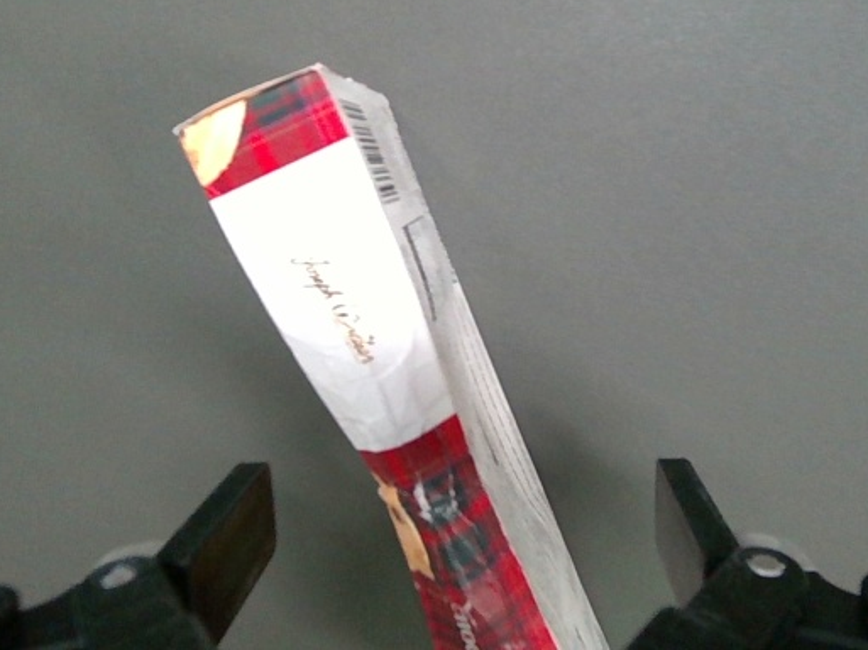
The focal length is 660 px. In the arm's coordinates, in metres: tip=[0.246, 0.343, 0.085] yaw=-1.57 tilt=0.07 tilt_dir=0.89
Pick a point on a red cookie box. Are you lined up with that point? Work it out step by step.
Red cookie box: pixel (405, 413)
Going straight down, the gripper lands at: (460, 454)
Error right in the image ≈ -0.013 m
Error up in the image ≈ 0.013 m
Image right, in the arm's axes = (cos(yaw), sin(yaw)) = (cos(-1.57), sin(-1.57)) = (0.001, -1.000)
Image up, in the arm's axes = (-sin(yaw), cos(yaw)) = (1.000, 0.001)
Move = error right × image right + error up × image up = -0.013 × (0.001, -1.000) + 0.013 × (1.000, 0.001) = (0.013, 0.013) m
New position = tip + move = (0.246, 0.343) + (0.013, 0.013) = (0.259, 0.356) m
Distance to move = √(0.013² + 0.013²) = 0.018 m
Lined up (within 0.02 m)? 0.018 < 0.02, so yes
